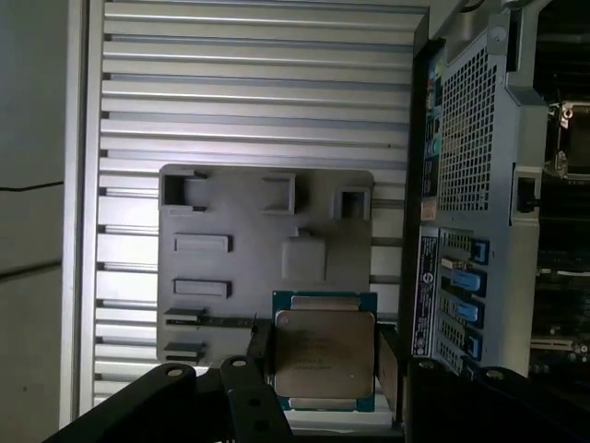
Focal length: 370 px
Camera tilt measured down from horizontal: 88°
